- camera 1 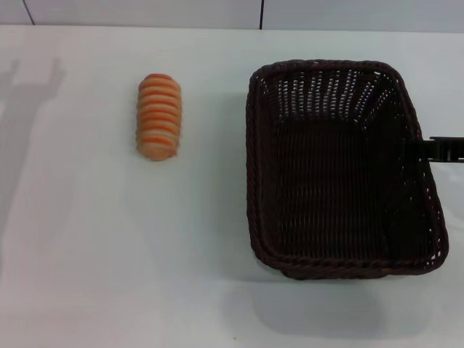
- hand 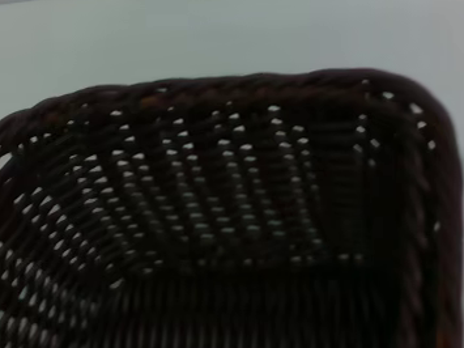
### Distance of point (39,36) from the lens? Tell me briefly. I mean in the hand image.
The camera depth at point (39,36) is 52.3 centimeters.

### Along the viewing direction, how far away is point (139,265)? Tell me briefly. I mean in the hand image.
The camera depth at point (139,265) is 38.6 centimeters.

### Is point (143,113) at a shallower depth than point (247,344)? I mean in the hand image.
Yes

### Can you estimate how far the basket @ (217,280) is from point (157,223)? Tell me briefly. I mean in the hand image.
From point (157,223) to the basket @ (217,280) it is 4.1 centimeters.

